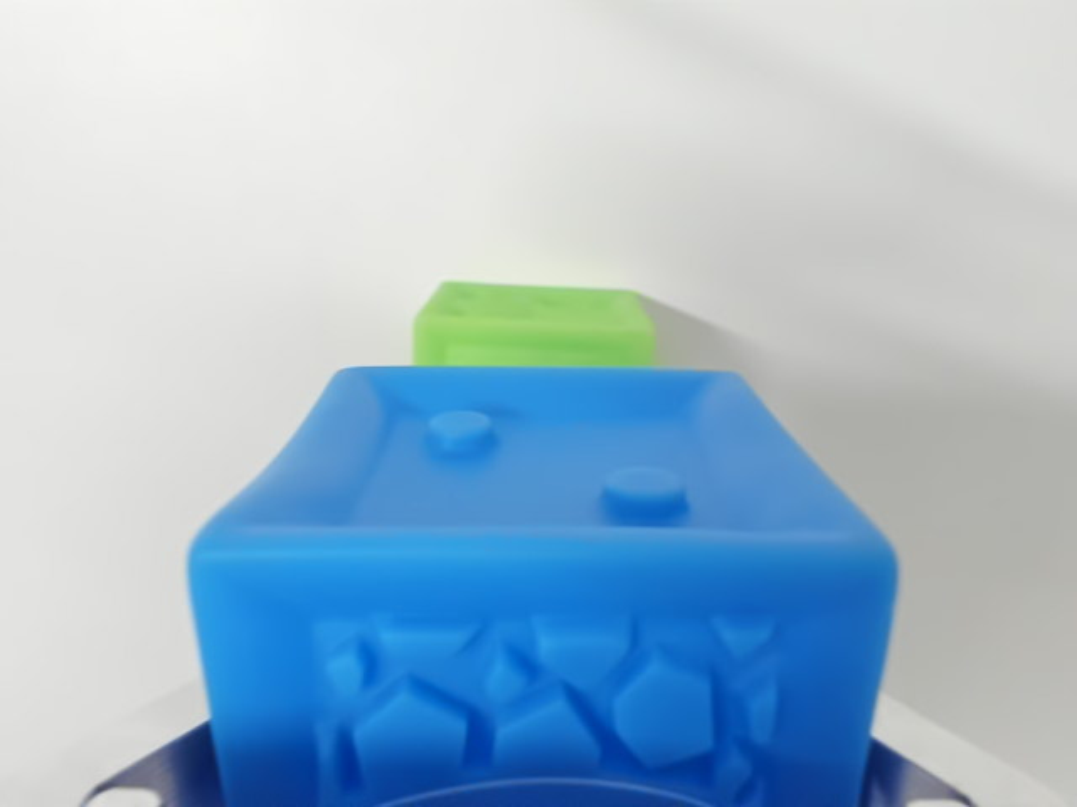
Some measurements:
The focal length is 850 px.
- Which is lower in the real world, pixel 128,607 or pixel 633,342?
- It's pixel 128,607.
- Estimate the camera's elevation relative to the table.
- It's 9.2 inches up.
